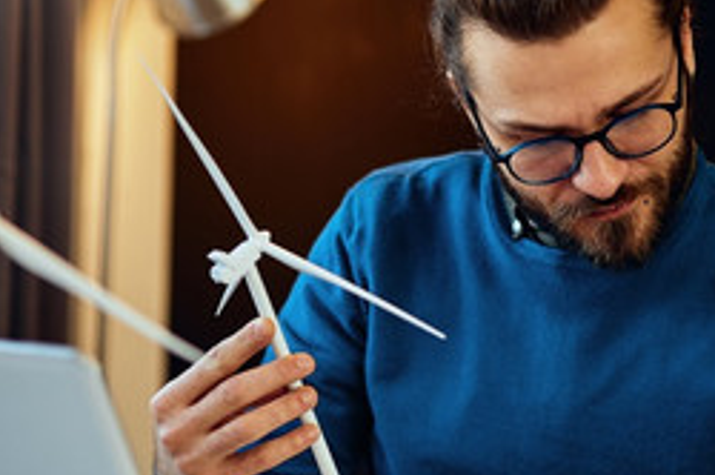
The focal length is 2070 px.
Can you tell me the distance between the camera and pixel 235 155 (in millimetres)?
3182

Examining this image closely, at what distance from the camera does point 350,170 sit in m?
3.15

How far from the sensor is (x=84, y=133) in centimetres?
299

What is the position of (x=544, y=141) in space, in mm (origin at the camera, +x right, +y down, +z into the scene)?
(154, -79, 1732)

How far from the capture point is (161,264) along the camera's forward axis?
3.21 m

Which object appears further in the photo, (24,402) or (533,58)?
(533,58)

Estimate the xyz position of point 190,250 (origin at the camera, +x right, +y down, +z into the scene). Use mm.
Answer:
(-260, 20, 3216)

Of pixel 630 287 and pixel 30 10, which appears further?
pixel 30 10

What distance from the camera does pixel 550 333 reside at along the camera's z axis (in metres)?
1.88

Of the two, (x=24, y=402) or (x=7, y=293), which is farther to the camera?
(x=7, y=293)

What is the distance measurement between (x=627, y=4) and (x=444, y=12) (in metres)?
0.18

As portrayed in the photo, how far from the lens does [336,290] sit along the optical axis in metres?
1.98

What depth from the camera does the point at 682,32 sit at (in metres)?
1.81

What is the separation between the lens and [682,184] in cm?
186

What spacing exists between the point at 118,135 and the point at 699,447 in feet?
4.73

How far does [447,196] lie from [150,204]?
1.26 metres

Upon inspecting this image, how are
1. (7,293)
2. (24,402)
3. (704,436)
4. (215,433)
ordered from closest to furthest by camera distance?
(24,402) < (215,433) < (704,436) < (7,293)

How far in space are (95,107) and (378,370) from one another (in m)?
1.22

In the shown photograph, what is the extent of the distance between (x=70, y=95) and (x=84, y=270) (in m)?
0.30

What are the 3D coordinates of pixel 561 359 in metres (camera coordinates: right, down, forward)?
(0.18, 0.11, 1.86)

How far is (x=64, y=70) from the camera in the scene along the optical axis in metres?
2.78

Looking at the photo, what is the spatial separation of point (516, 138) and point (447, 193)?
0.76ft

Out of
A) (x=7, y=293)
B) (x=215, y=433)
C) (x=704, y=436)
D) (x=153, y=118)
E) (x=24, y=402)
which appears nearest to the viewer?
(x=24, y=402)
